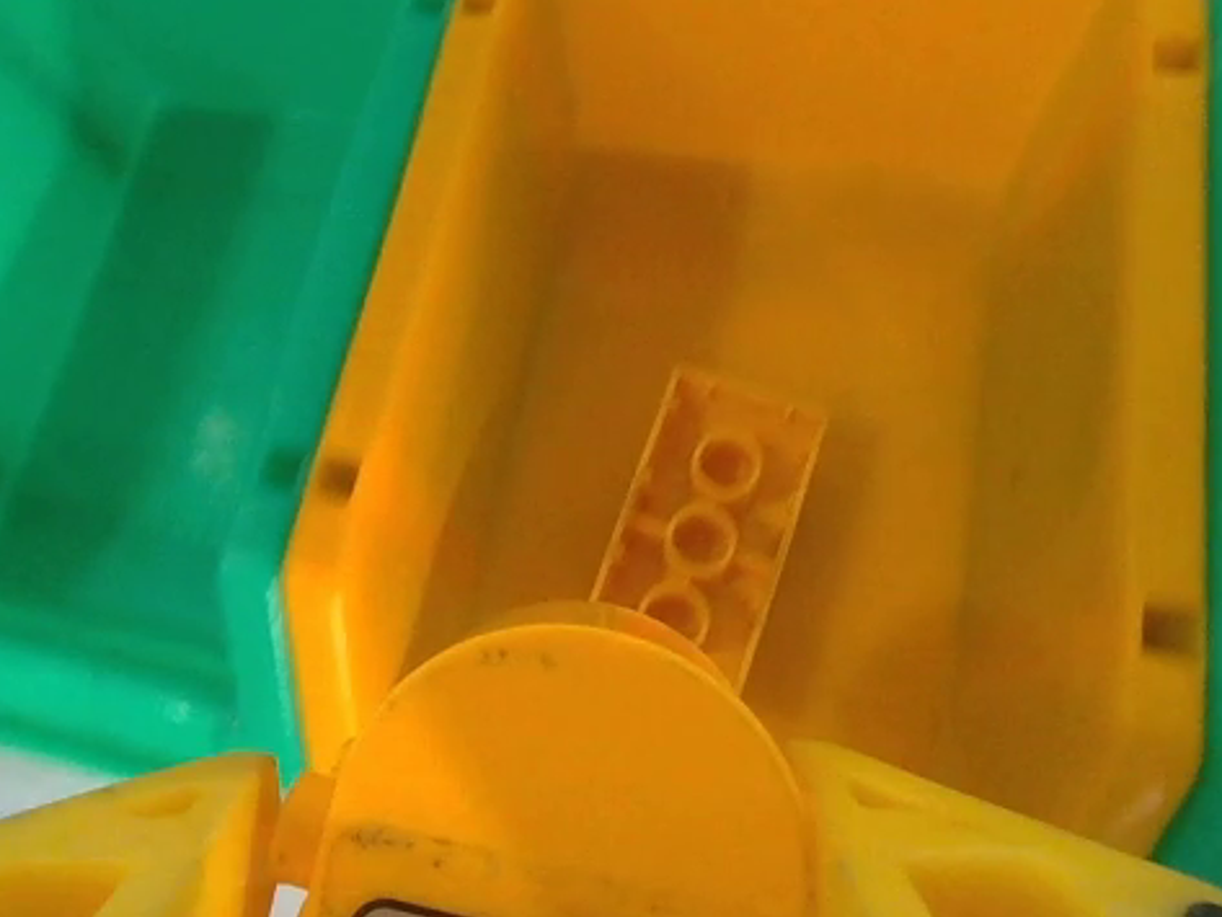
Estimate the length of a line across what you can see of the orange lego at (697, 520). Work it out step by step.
Real size: about 3.2 cm
Opposite edges: (629, 496), (787, 552)
Size in pixels = sqrt((787 - 629)^2 + (552 - 496)^2) = 168 px
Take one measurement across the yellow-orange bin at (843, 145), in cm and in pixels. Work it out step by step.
Real size: about 12.1 cm
Opposite edges: (357, 336), (1201, 372)
Size in pixels = sqrt((1201 - 357)^2 + (372 - 336)^2) = 845 px
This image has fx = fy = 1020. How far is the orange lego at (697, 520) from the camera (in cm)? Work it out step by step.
Distance = focal length * real size / size in pixels = 1020 * 3.2 / 168 = 19.4 cm
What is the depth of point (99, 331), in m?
0.259
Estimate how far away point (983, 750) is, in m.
0.172
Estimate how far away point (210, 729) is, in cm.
18.0
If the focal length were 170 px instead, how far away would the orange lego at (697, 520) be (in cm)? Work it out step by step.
Distance = focal length * real size / size in pixels = 170 * 3.2 / 168 = 3.2 cm
